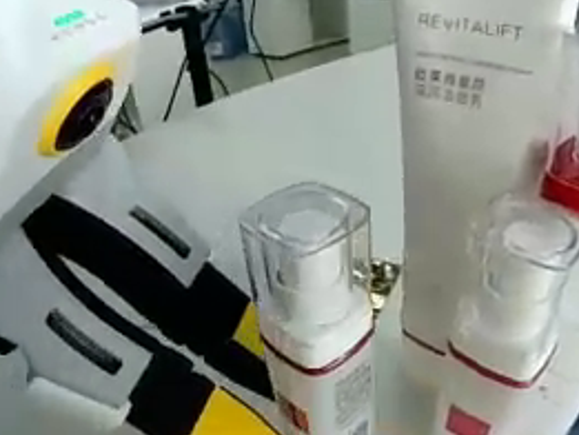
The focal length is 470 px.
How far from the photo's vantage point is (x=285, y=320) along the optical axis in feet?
0.397

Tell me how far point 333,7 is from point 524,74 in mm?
3645

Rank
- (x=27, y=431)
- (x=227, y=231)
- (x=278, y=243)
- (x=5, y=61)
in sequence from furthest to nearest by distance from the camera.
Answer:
(x=227, y=231)
(x=27, y=431)
(x=278, y=243)
(x=5, y=61)

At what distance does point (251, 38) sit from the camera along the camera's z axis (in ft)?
11.280

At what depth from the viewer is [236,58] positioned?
3.690 metres

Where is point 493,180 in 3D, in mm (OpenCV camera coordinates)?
(61, -12, 132)

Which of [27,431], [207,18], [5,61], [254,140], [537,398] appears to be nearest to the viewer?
[5,61]

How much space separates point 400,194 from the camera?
35.4 centimetres

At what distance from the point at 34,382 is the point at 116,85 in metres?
0.085

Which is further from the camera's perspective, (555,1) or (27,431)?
(27,431)

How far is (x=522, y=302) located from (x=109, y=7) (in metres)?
0.125

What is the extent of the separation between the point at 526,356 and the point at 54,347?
0.131 meters

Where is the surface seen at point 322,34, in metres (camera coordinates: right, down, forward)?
(0.238, -1.466, 3.534)

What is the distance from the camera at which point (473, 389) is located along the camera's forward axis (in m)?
0.126

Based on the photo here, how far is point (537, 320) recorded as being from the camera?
0.344ft

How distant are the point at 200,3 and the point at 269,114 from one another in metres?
0.211

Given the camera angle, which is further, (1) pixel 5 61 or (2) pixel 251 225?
(2) pixel 251 225

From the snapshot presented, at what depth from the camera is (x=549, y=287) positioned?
10.1 centimetres

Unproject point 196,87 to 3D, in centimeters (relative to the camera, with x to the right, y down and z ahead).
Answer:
(-17.2, -24.1, 83.0)

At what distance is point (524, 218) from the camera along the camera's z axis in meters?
0.108

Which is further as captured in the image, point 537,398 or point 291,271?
point 537,398

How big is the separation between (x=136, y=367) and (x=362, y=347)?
6.8cm

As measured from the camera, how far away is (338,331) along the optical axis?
119 mm
